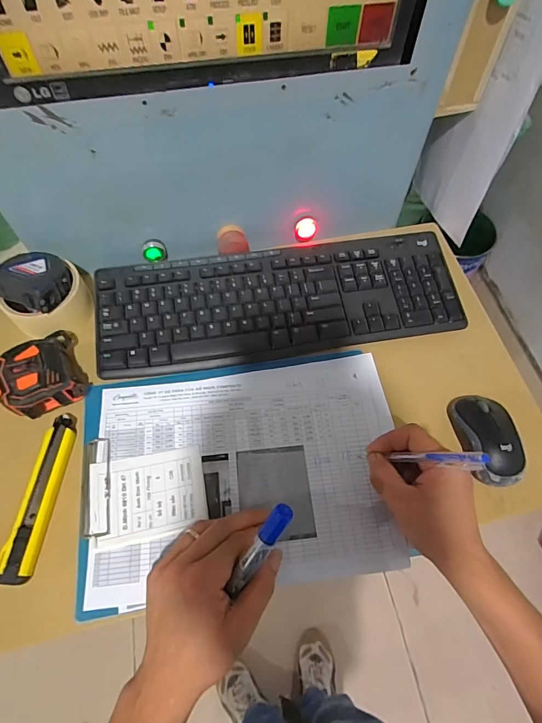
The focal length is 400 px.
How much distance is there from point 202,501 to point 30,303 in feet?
0.902

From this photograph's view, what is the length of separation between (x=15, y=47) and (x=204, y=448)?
1.235 ft

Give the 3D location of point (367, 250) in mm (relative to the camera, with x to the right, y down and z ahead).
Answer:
(123, -141, 511)

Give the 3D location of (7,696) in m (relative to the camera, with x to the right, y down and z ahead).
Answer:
(-0.873, 1.111, 1.331)

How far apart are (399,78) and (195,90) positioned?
200 mm

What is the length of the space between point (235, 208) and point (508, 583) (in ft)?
1.563

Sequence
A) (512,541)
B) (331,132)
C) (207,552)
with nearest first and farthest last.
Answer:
(207,552) → (331,132) → (512,541)

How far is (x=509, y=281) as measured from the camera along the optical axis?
63.23 inches

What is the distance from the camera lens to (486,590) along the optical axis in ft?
1.059

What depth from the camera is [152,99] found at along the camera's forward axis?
0.364 meters

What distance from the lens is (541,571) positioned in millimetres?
1375

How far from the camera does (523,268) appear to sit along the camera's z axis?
1.523 metres

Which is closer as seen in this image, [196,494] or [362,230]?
[196,494]

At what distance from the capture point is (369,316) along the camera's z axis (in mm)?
479

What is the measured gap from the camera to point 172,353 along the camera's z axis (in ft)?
1.472

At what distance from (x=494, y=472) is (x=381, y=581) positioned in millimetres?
1120

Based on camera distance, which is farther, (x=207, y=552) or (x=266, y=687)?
(x=266, y=687)

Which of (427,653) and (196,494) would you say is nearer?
(196,494)

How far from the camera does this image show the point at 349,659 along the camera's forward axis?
1.274 metres

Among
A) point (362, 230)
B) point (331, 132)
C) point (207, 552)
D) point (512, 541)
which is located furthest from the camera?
point (512, 541)

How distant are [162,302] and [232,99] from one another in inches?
8.67

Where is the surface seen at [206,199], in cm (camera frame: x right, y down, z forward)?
(-7.8, -19.5, 48.2)

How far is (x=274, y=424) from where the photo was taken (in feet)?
1.423
